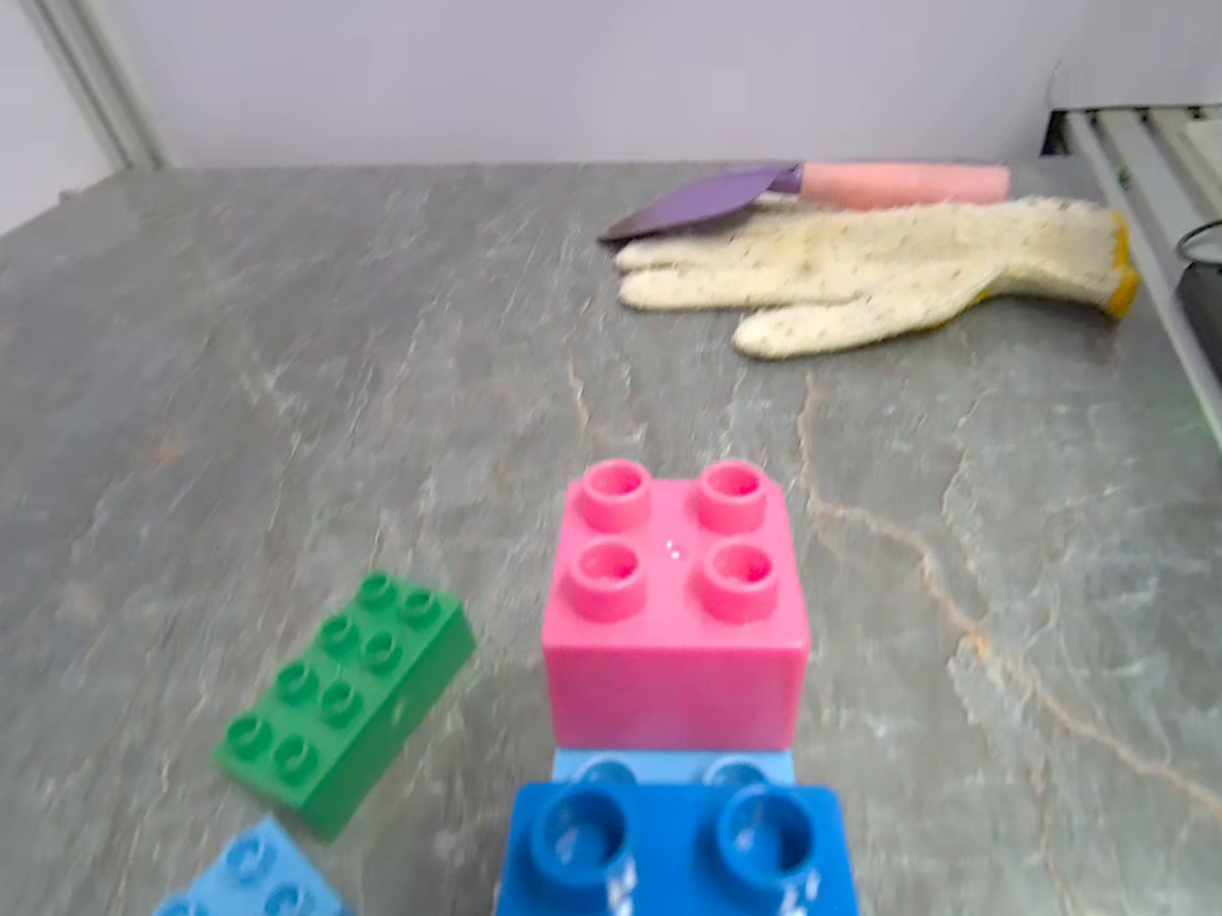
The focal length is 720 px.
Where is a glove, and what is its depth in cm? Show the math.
Pixel: (853, 278)
Endpoints: (622, 300), (1127, 239)
Apparent span = √((1127 − 622)² + (300 − 239)²) = 509 px
Physical span ≈ 22.6 cm
Depth = focal length × physical span ÷ apparent span = 720 × 22.6 ÷ 509 = 32.0 cm
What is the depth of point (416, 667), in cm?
19.6
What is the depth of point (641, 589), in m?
0.082
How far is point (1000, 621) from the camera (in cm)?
20.7
